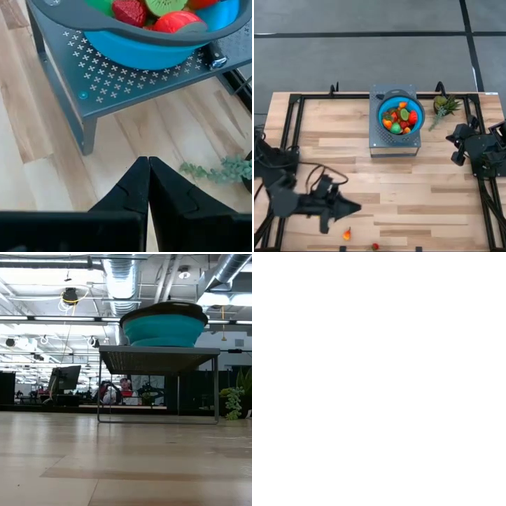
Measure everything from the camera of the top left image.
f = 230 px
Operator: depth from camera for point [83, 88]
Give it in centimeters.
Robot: 23.6 cm.
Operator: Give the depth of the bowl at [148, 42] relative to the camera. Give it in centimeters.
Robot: 18.0 cm.
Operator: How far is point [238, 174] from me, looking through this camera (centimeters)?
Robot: 32.3 cm.
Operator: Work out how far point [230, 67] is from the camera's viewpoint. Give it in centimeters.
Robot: 29.0 cm.
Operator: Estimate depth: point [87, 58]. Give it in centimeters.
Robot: 25.4 cm.
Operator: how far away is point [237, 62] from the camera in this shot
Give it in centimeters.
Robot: 28.9 cm.
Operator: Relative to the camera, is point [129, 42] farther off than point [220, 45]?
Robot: No.
